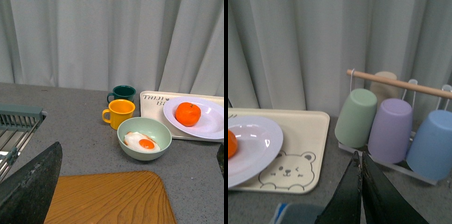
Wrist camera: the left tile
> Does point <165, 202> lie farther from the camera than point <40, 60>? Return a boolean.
False
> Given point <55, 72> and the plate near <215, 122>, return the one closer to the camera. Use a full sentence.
In the depth comparison of point <55, 72> and the plate near <215, 122>, the closer one is the plate near <215, 122>.
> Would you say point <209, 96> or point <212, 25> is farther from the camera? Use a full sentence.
Ranking point <209, 96> and point <212, 25> by depth, the farther comes out as point <209, 96>.
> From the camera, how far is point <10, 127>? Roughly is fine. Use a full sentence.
Point <10, 127> sits 661 mm from the camera.
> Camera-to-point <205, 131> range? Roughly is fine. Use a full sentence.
Point <205, 131> sits 563 mm from the camera.
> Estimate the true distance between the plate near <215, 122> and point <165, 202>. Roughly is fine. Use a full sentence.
As the crow flies, the plate near <215, 122> to point <165, 202> is 372 mm.
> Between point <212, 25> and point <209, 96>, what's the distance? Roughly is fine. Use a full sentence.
Measured point to point, point <212, 25> and point <209, 96> are 262 mm apart.
